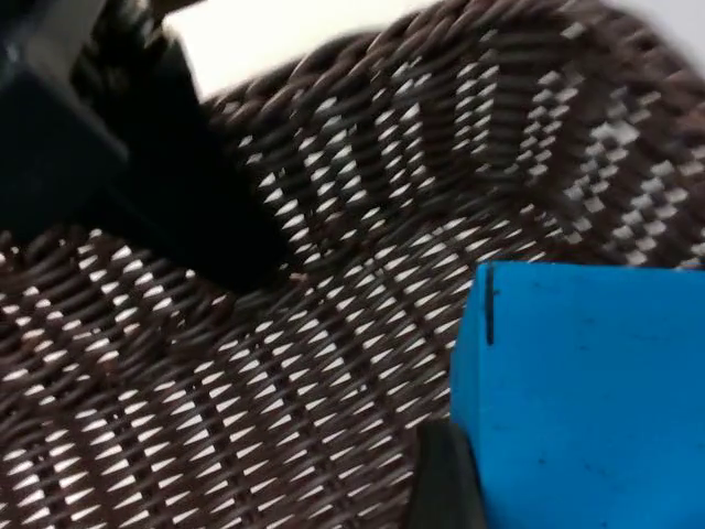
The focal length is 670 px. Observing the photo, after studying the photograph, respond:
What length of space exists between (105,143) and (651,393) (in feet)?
0.28

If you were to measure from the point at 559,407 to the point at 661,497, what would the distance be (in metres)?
0.02

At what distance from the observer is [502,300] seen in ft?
0.35

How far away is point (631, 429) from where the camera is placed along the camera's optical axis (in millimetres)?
94

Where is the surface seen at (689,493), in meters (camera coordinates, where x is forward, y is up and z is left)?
(0.090, -0.028, -0.045)

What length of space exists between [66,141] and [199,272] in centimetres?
10.5

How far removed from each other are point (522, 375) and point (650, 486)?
0.072 feet

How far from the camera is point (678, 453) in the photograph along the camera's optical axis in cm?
9.2

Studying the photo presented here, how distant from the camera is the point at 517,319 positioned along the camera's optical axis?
104 mm

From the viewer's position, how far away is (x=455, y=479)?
3.57 inches

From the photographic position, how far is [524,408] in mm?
97

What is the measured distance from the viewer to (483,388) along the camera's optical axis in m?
0.10

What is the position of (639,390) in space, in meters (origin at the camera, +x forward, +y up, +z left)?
(0.097, -0.015, -0.041)

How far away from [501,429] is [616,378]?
0.061ft

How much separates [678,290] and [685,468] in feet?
0.09

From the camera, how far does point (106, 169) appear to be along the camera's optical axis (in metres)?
0.10

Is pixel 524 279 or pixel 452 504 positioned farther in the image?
pixel 524 279

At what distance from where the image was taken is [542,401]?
9.7 centimetres

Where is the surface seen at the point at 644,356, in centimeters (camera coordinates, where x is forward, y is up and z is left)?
(10.0, -1.1, -4.3)
